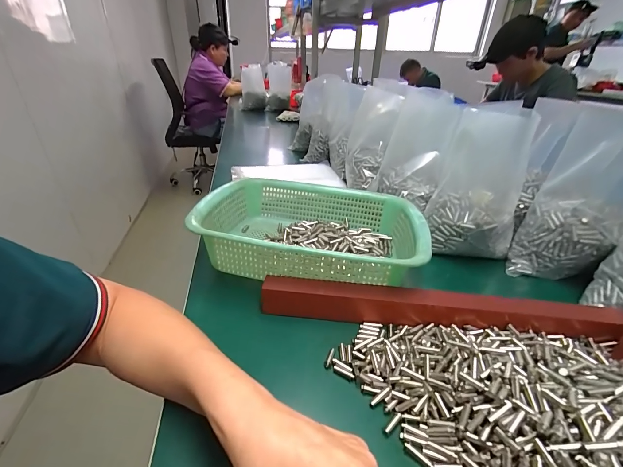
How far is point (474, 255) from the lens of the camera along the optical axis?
0.477 metres

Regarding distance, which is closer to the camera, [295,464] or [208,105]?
[295,464]

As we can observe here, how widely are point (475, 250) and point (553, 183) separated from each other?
0.139 m

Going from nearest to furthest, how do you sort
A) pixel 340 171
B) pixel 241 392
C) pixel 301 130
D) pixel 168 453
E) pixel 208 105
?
pixel 241 392, pixel 168 453, pixel 340 171, pixel 301 130, pixel 208 105

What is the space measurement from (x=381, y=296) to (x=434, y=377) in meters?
0.095

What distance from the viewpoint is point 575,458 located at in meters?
0.192

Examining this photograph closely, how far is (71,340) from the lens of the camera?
0.796ft

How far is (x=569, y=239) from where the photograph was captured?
40.6 cm

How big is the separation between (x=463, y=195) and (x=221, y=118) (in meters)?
2.181

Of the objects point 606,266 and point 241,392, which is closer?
point 241,392

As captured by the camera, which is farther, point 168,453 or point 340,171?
point 340,171

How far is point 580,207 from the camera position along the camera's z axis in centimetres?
40.6

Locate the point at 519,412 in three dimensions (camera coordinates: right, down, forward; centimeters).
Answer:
(15.1, 13.0, 22.1)

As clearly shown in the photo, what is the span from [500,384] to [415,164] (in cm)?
37.8

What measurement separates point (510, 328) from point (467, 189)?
23.6 cm

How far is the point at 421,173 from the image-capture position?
54.2 centimetres

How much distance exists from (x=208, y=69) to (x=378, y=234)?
2.143 metres

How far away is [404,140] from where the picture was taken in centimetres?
53.0

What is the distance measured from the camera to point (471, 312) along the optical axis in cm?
33.4

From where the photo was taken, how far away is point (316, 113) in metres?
0.866

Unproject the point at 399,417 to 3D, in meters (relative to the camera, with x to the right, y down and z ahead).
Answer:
(0.074, 0.154, 0.255)

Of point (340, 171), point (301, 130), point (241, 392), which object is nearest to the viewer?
point (241, 392)

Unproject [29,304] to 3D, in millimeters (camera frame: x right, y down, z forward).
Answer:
(-201, 51, 217)
